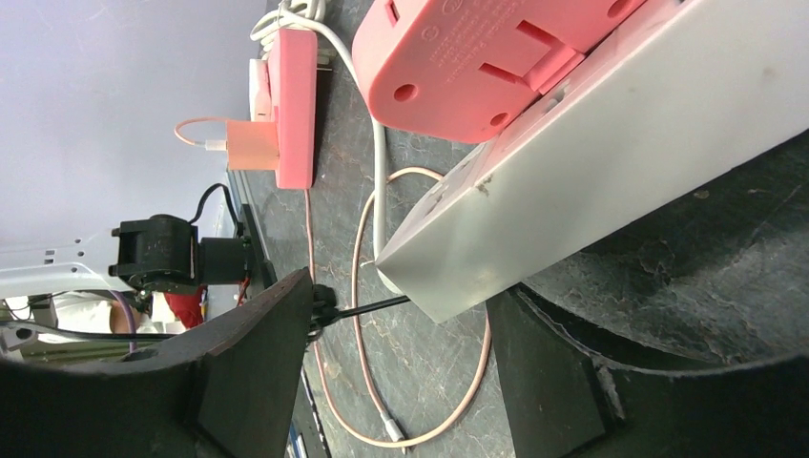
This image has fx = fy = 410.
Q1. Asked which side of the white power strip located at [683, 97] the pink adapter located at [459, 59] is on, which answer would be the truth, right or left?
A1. left

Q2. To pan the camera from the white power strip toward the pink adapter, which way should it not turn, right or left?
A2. right

